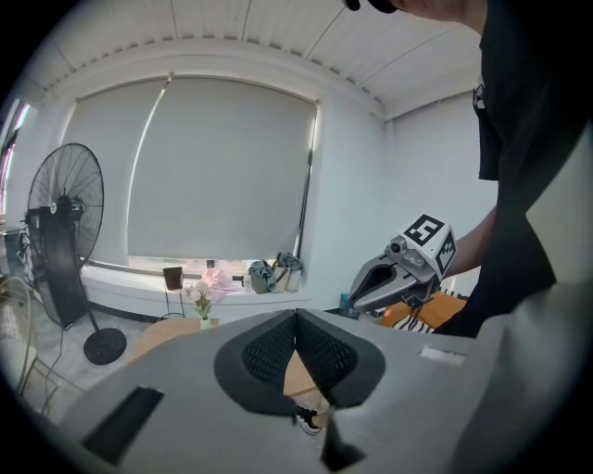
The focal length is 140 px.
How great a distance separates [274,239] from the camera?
147.5cm

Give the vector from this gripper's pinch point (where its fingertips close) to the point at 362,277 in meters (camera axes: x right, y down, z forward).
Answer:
(0.110, 0.018, 0.119)

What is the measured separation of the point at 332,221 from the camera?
4.610 ft

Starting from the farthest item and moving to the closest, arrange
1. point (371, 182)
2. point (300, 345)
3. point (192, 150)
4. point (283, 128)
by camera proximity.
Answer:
point (371, 182), point (283, 128), point (192, 150), point (300, 345)

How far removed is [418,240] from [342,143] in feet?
5.261

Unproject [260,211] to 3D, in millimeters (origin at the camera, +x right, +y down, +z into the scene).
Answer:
(-357, -259, 1369)

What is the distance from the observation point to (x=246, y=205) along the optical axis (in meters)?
1.303

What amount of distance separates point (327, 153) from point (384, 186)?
99.6 centimetres

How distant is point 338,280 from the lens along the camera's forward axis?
61.18 inches

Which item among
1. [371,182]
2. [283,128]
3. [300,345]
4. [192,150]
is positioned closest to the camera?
[300,345]

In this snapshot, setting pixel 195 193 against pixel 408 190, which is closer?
pixel 195 193

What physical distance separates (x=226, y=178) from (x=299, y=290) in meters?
1.327

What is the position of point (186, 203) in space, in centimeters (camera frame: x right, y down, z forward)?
(-100.8, -31.3, 107.5)

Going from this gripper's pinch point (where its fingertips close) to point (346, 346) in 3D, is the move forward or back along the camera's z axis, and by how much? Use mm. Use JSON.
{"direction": "back", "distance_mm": 53}

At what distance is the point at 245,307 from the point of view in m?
1.172

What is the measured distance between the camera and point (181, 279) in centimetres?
102.1

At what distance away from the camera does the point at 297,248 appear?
1593 mm

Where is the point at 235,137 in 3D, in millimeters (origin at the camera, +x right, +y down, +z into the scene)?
(-596, -986, 1143)

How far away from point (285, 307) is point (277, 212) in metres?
0.991

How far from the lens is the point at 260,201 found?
53.27 inches

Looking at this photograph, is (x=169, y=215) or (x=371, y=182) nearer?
(x=169, y=215)

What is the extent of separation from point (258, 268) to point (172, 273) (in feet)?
2.579

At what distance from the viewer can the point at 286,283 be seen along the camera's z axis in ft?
4.381

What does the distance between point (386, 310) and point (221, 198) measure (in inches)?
68.63

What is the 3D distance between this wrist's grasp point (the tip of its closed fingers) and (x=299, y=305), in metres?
1.455

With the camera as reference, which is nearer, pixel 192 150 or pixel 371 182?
pixel 192 150

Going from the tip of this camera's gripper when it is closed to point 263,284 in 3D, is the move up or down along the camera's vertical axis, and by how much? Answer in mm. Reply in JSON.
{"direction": "down", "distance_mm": 381}
